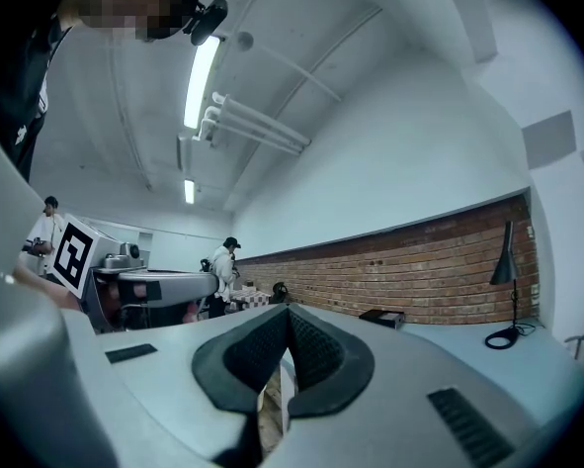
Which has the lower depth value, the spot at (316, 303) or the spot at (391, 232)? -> spot at (391, 232)
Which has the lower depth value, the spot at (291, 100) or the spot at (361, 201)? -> spot at (361, 201)
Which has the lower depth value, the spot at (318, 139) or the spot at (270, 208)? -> spot at (318, 139)
